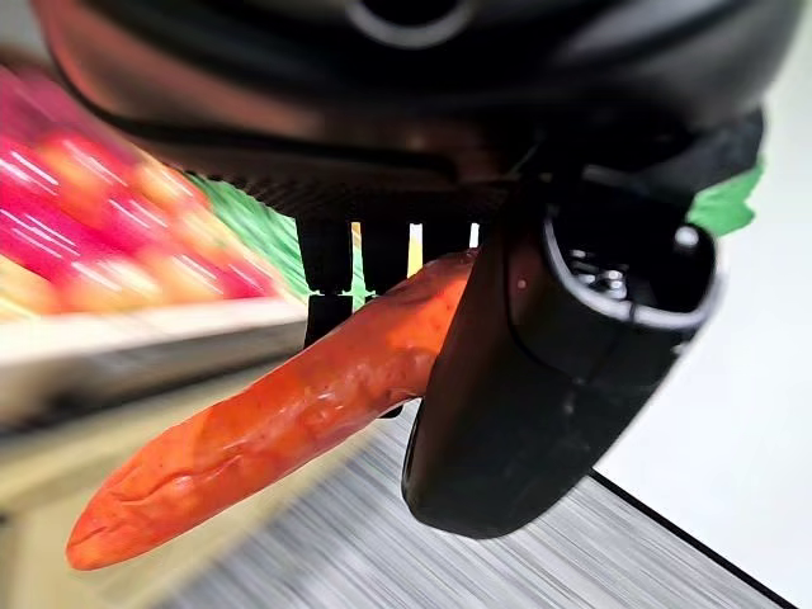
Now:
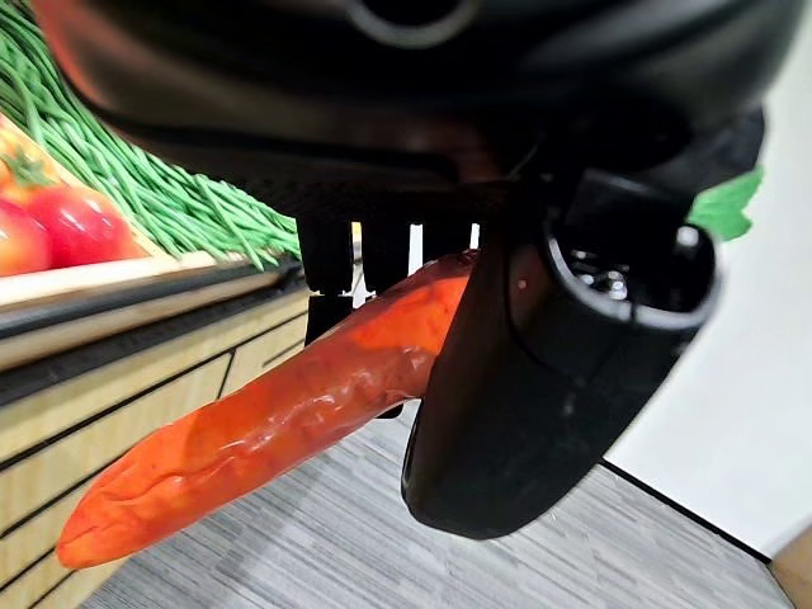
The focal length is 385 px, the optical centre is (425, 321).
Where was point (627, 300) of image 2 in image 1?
on the gripper
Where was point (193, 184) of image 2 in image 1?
hidden
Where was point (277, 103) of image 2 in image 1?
on the gripper
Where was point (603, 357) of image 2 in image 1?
on the gripper
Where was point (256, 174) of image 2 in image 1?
on the gripper
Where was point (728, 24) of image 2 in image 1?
on the gripper
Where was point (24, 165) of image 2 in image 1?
hidden
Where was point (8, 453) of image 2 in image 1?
hidden
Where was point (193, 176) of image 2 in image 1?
hidden
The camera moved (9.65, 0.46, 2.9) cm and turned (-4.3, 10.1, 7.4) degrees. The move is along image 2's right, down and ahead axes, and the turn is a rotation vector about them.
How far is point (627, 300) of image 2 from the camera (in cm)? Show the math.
Same point in image 1: it moves with the camera, so can't triangulate
Depth ≈ 5.2 cm
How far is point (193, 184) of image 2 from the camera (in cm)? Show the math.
Same point in image 1: hidden, so can't triangulate
Depth ≈ 46.1 cm
